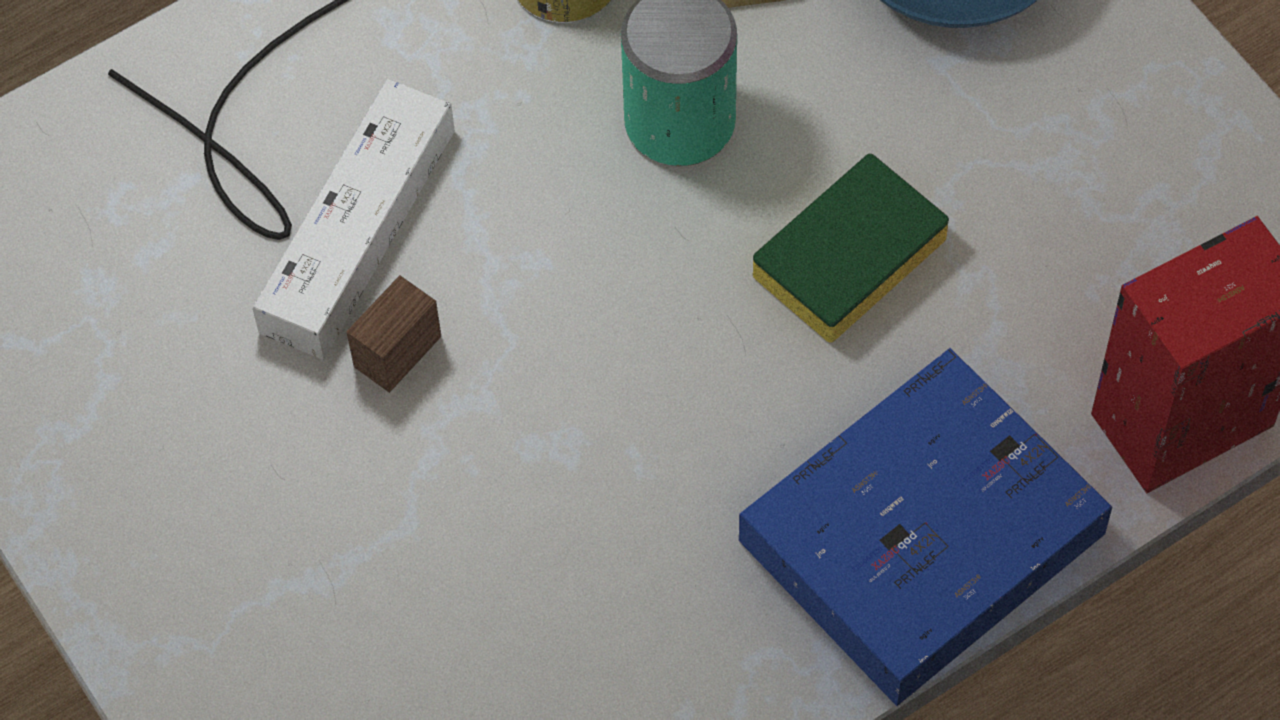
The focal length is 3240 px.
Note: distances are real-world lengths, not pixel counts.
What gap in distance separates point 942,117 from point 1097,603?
34.36 inches

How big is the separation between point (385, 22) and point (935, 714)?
963 mm

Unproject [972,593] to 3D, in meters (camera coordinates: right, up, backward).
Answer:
(0.200, -0.140, -1.944)

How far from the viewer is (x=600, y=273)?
209.8 centimetres

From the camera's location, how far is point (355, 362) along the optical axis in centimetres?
206.0

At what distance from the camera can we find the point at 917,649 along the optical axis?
1927 mm

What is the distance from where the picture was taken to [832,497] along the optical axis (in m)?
1.98

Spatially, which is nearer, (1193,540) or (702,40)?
(702,40)

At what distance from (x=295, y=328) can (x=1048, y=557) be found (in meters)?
0.49

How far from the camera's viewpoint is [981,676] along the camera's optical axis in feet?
9.43

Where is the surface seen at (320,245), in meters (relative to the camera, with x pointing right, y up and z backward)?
(-0.204, 0.073, -2.069)

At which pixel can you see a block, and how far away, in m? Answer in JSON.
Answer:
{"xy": [394, 333], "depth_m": 2.025}

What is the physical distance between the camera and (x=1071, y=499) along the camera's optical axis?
6.468 feet

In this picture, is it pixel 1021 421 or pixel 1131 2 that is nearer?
pixel 1021 421

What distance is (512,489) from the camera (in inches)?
79.81

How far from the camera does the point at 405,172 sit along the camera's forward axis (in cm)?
209.3

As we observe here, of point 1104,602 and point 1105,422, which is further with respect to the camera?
point 1104,602

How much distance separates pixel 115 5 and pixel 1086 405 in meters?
1.47
